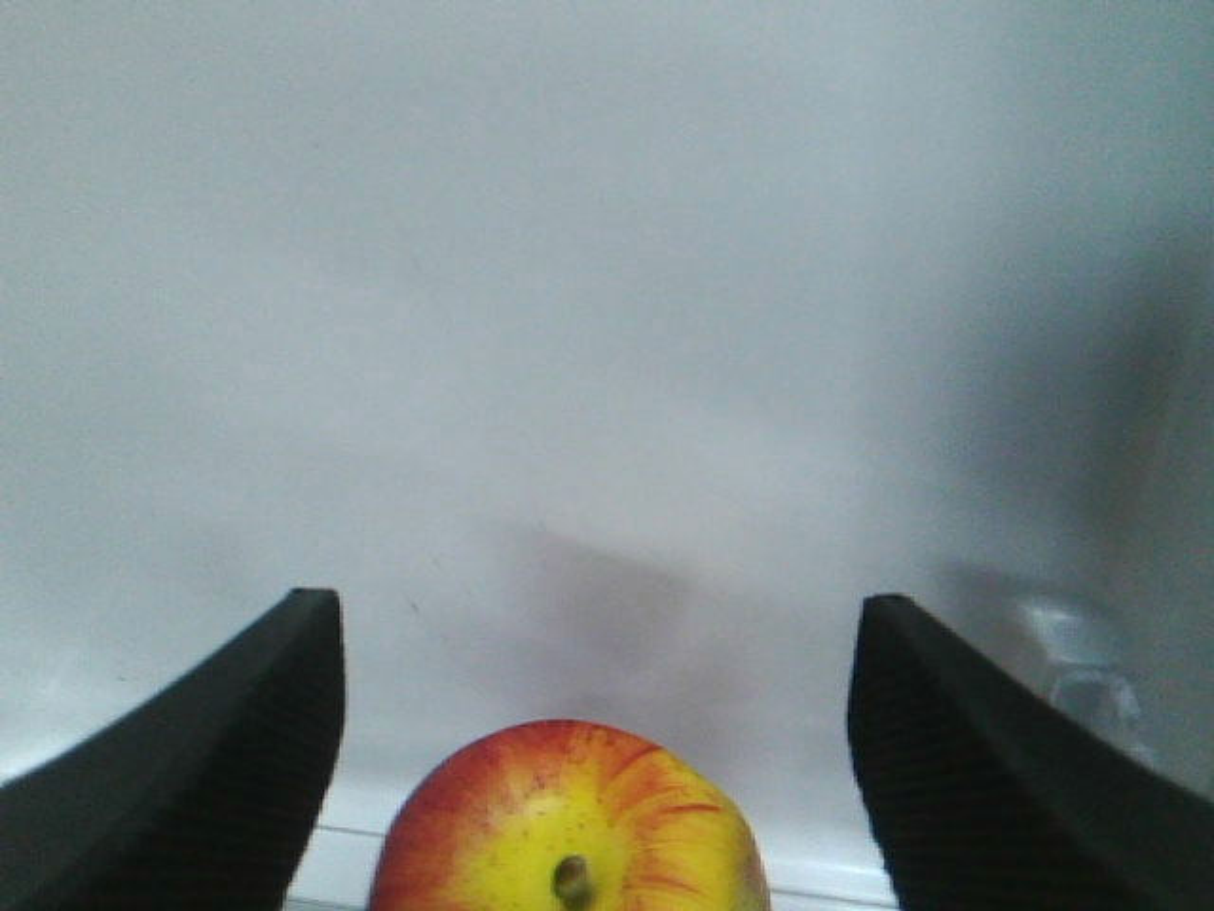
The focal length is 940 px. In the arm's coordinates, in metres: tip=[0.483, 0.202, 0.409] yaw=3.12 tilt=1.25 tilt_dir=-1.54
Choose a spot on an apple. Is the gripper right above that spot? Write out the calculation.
Apple: pixel (568, 836)
Going straight down, the gripper lands at: (648, 884)
Offset right in the picture ≈ -0.014 m
Offset up in the picture ≈ 0.010 m
Picture right, in the arm's axes = (cos(yaw), sin(yaw)) = (cos(3.12), sin(3.12)) = (-1.000, 0.022)
Picture up, in the arm's axes = (-sin(yaw), cos(yaw)) = (-0.022, -1.000)
Move = offset right × picture right + offset up × picture up = -0.014 × (-1.000, 0.022) + 0.010 × (-0.022, -1.000) = (0.014, -0.010) m
Target = tip + move = (0.483, 0.202) + (0.014, -0.010) = (0.497, 0.192) m
Distance to move = √(0.014² + (-0.010)²) = 0.017 m
Lined up (within 0.02 m)? 0.017 < 0.02, so yes
